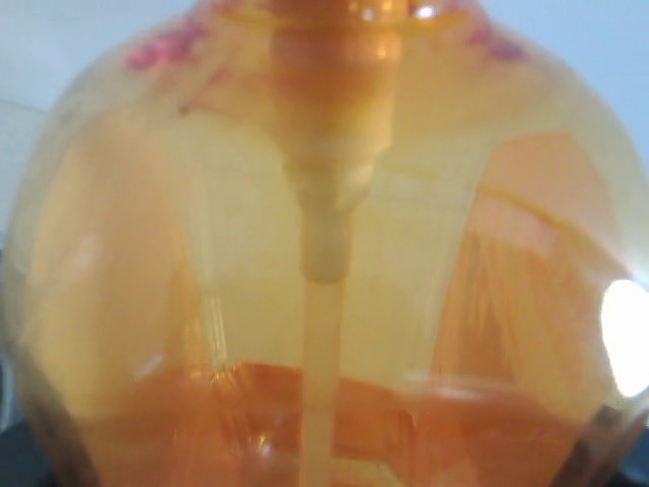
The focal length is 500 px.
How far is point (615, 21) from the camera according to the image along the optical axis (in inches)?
13.24

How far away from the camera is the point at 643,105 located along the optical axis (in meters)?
0.370

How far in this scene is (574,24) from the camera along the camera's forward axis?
1.109 feet

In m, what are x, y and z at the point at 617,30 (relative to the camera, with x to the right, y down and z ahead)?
(0.198, -0.129, 0.340)

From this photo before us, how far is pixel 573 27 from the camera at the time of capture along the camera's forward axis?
1.115 ft

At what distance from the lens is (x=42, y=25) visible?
357mm

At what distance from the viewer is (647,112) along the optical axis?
14.67 inches

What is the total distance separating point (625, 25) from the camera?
33.8cm

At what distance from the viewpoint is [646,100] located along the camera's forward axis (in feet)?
1.206

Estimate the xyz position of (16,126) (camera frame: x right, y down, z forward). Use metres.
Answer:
(-0.225, -0.070, 0.370)

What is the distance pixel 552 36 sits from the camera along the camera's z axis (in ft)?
1.133
